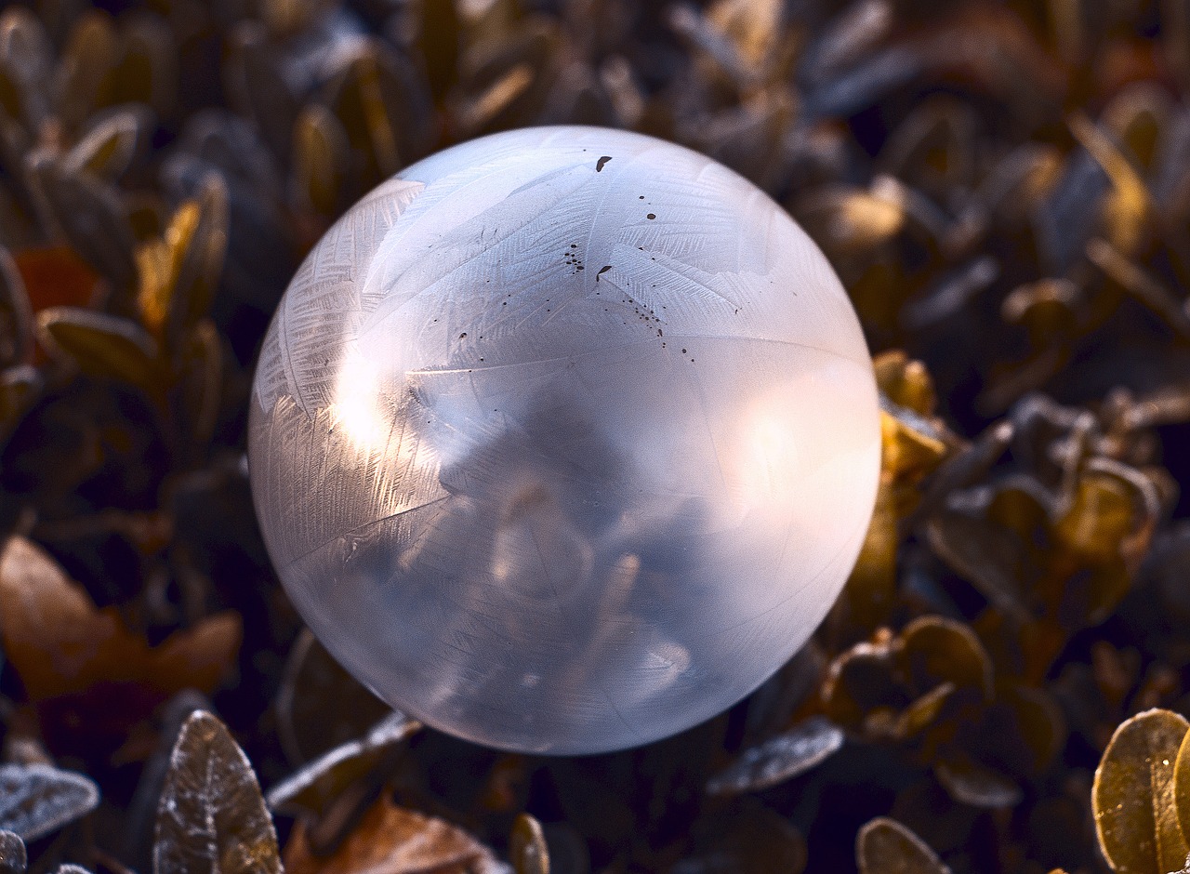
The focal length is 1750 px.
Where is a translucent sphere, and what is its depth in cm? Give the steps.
Pixel: (563, 437)
Edge pixels: (287, 585), (844, 294)
Apparent size = √((844 - 287)² + (585 - 294)²) = 628 px
Actual size ≈ 6.0 cm
Distance from the camera = focal length · actual size / apparent size = 1750 · 6.0 / 628 = 16.7 cm
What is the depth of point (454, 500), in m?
0.162
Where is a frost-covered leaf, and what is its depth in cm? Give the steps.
Pixel: (340, 767)
Edge pixels: (272, 809), (415, 720)
Apparent size = √((415 - 272)² + (809 - 720)²) = 168 px
Actual size ≈ 1.8 cm
Distance from the camera = focal length · actual size / apparent size = 1750 · 1.8 / 168 = 18.8 cm
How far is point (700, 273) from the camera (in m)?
0.168
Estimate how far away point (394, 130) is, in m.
0.248
